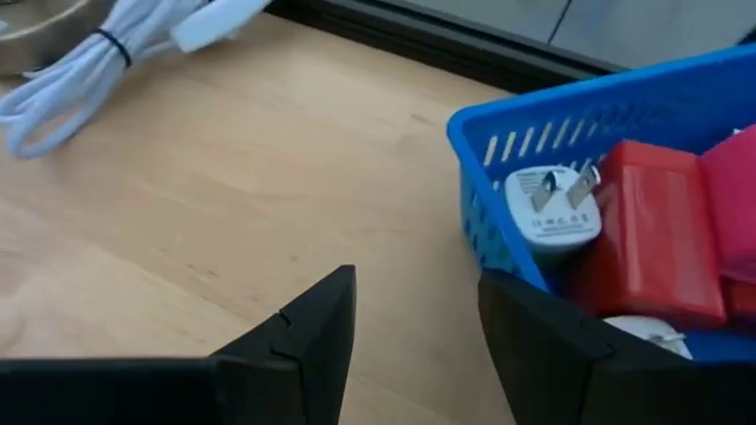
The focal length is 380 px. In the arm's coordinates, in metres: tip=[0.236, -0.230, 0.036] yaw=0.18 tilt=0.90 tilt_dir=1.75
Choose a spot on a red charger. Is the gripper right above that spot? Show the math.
Red charger: at (646, 275)
Spot straight below the gripper: (407, 318)
Offset right in the image ~ 0.059 m
Offset up in the image ~ -0.003 m
Image right, in the arm's axes = (cos(yaw), sin(yaw)) = (cos(0.18), sin(0.18)) = (0.984, 0.179)
Image up, in the arm's axes = (-sin(yaw), cos(yaw)) = (-0.179, 0.984)
Move = offset right * image right + offset up * image up = 0.059 * (0.984, 0.179) + (-0.003) * (-0.179, 0.984) = (0.059, 0.008) m
New position = tip + move = (0.236, -0.230) + (0.059, 0.008) = (0.295, -0.222) m
Length of the move = sqrt(0.059**2 + 0.008**2) = 0.060 m
Lined up (within 0.02 m)? 0.060 >= 0.02, so no
